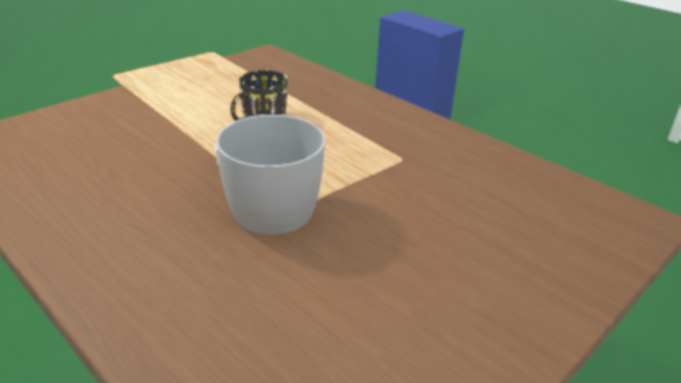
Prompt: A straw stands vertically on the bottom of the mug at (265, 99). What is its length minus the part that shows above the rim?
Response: 8.2 centimeters

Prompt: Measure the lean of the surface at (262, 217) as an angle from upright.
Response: 11°

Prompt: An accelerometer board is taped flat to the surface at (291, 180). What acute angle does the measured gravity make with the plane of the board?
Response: 2°

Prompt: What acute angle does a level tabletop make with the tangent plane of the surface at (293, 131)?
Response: 88°

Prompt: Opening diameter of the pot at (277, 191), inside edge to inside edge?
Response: 14.3 centimeters

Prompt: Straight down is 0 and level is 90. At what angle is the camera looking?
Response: 56°

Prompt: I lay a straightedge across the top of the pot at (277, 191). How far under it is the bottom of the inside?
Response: 11.9 centimeters

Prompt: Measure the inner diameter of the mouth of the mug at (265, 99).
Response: 8.4 centimeters

